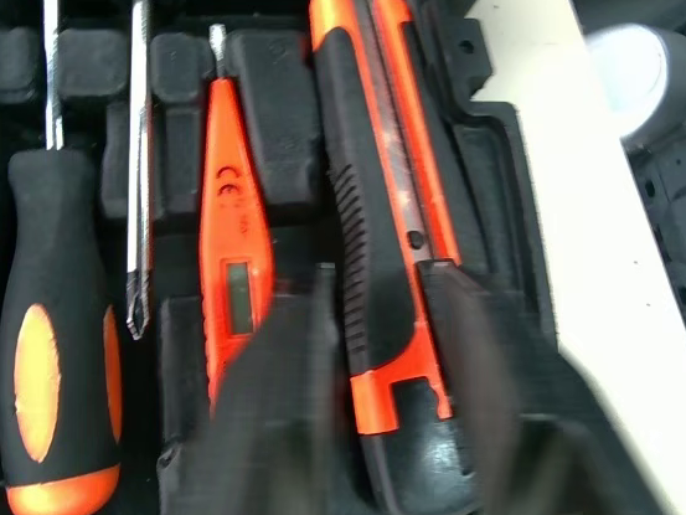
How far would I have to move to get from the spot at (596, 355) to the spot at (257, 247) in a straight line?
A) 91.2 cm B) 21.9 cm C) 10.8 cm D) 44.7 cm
C) 10.8 cm
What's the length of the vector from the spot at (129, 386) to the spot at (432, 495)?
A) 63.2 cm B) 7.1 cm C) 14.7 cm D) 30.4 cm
B) 7.1 cm
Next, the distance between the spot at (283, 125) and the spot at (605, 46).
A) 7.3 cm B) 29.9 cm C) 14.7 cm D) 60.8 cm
B) 29.9 cm
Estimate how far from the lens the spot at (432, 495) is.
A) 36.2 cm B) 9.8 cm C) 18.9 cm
B) 9.8 cm
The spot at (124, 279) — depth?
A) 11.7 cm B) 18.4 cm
A) 11.7 cm
